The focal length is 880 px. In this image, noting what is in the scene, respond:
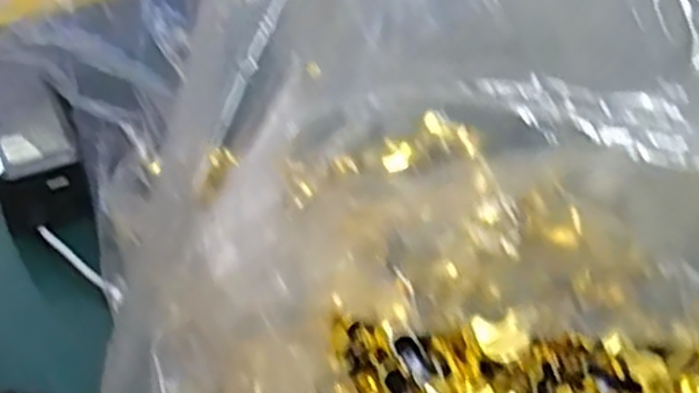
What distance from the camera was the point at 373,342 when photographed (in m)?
0.406

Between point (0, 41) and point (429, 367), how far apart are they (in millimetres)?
329

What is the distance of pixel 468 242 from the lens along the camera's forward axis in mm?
451

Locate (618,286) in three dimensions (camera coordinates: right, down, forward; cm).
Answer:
(13.0, 4.4, 45.2)

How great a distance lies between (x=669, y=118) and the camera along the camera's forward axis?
310 millimetres

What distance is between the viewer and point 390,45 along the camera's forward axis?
1.701ft

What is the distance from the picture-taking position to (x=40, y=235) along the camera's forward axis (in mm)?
500

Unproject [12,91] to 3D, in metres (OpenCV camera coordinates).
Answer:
(-0.219, -0.068, 0.550)

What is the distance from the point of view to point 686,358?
0.433 m

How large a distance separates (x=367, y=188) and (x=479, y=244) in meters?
0.073

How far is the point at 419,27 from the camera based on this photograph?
51.5cm

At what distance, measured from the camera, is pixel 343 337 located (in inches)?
15.94

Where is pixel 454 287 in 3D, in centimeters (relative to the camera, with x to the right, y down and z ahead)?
(4.9, 4.4, 43.1)

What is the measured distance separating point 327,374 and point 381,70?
199 millimetres

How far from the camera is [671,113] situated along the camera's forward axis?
1.014ft
